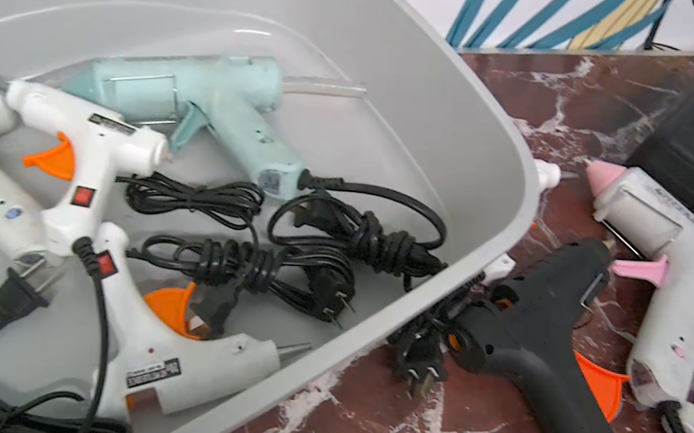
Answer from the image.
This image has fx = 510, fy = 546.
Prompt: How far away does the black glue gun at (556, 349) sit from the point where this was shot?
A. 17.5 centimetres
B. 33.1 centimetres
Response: B.

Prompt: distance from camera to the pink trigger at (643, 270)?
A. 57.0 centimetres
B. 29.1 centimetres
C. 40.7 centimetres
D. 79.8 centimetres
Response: C.

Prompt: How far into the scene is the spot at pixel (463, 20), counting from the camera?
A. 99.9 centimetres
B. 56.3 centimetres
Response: B.

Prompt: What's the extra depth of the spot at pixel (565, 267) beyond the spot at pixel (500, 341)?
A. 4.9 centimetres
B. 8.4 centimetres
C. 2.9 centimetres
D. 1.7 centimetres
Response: A.

